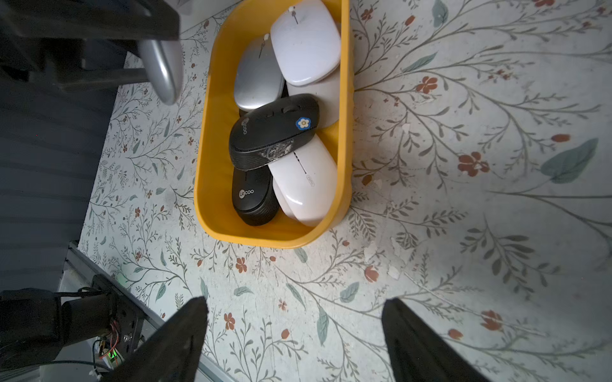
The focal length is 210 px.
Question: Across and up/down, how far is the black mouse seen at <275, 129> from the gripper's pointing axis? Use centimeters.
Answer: Left by 2 cm and up by 5 cm.

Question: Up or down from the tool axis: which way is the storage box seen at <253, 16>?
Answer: Up.

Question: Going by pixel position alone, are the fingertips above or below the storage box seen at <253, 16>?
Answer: Below.

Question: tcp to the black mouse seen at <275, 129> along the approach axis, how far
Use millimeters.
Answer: Approximately 125 mm.

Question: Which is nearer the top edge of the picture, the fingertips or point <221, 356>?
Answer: The fingertips.

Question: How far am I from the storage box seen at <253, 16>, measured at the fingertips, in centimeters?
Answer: Approximately 28 cm.

